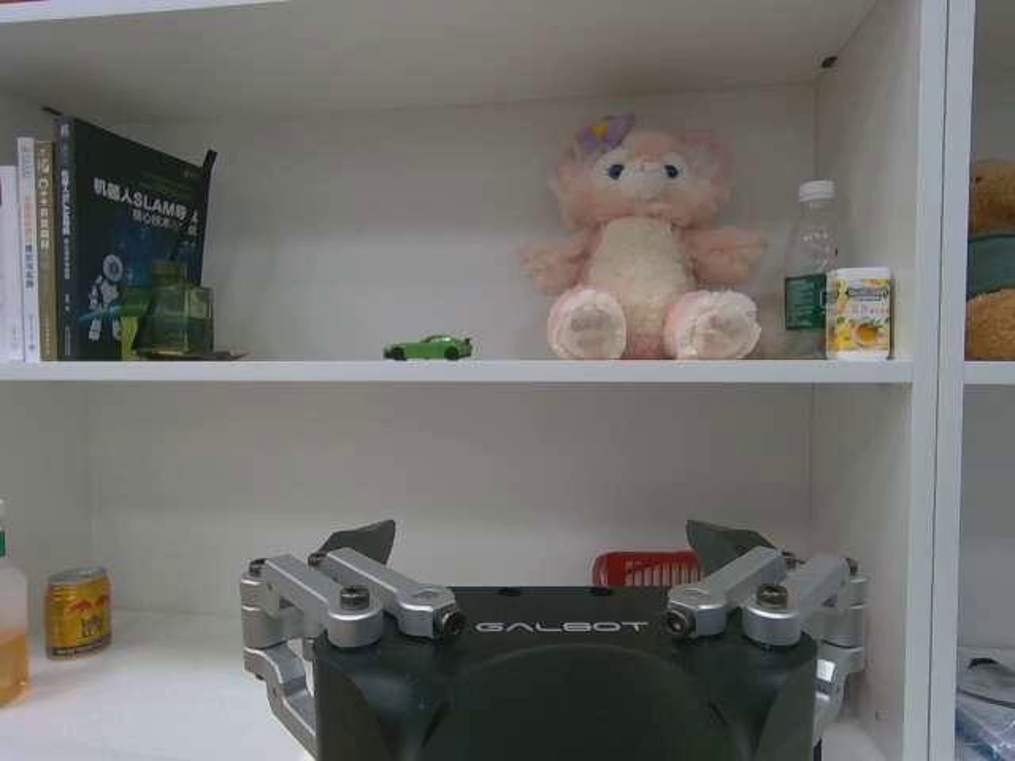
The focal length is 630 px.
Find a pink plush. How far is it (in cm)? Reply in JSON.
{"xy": [643, 238], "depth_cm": 62.7}
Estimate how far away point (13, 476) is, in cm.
75.6
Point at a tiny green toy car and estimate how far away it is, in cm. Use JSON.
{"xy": [428, 347], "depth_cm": 56.9}
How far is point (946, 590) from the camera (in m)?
0.499
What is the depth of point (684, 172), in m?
0.645
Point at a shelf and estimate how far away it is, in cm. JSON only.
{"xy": [476, 371], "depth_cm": 54.4}
